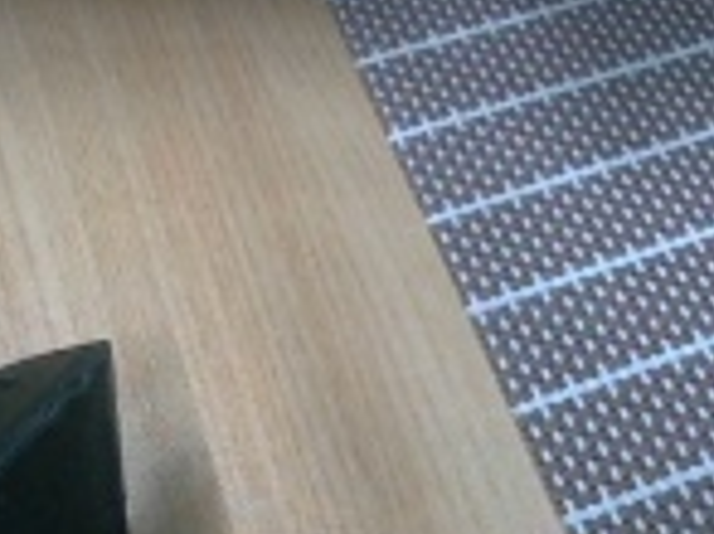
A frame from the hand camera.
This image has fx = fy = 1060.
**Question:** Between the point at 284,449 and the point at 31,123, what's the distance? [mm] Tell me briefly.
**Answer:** ~54 mm

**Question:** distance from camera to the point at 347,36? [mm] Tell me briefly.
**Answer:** 138 mm or so.

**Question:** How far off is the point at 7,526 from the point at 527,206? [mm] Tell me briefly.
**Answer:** Just about 71 mm.

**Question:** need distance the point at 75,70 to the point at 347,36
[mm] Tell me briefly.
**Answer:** My estimate is 34 mm.

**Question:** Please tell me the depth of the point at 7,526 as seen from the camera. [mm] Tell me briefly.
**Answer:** Somewhere near 71 mm.

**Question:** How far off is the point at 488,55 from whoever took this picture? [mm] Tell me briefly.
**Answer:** The camera is 134 mm from the point at 488,55.

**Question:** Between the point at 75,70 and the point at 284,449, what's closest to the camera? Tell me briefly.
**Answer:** The point at 284,449 is nearer the lens.

